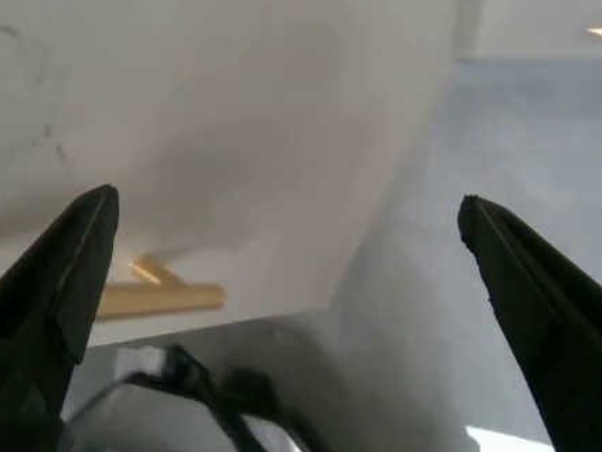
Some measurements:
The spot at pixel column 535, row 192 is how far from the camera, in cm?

Around 70.0 cm.

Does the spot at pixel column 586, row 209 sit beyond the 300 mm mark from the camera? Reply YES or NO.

YES

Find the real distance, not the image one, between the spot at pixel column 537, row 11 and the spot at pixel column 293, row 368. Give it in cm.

Just about 60.4 cm.

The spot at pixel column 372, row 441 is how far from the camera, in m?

0.716 m from the camera.

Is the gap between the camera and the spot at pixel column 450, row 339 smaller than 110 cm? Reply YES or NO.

YES

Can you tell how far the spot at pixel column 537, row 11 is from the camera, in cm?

53.1 cm from the camera.

